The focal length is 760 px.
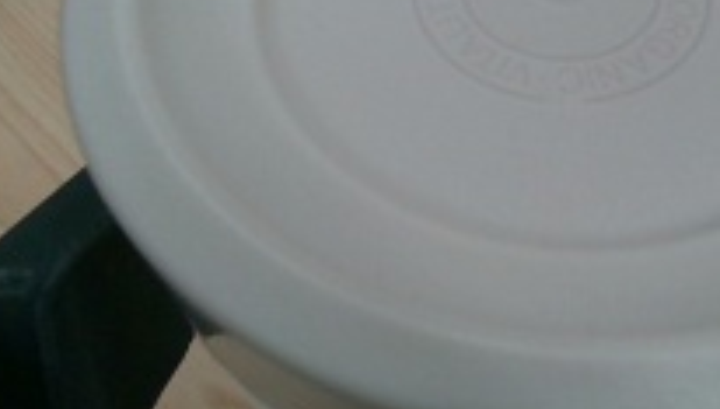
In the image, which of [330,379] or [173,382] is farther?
[173,382]

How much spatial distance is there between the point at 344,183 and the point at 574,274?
0.020 m

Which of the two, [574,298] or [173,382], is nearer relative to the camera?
[574,298]

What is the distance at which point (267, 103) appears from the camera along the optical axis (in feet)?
0.222

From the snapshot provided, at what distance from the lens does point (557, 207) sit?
0.061m

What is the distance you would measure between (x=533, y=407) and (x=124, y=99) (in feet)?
0.132

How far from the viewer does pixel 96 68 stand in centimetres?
6.6

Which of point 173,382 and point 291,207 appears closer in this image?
point 291,207

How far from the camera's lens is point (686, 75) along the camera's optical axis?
2.57 inches

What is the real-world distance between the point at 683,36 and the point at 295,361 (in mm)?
45

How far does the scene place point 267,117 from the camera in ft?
0.219

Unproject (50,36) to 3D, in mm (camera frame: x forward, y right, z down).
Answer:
(249, -96, -53)

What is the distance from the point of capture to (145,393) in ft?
0.280

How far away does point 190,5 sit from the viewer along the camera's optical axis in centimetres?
7.1

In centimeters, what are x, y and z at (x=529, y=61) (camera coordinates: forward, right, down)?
(6.8, 1.6, -1.3)

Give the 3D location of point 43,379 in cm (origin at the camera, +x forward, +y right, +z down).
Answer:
(7.1, -2.6, 1.5)

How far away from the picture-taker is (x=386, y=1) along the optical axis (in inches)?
2.86

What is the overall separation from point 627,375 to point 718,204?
0.018 meters

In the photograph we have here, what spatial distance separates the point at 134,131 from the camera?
0.208 ft
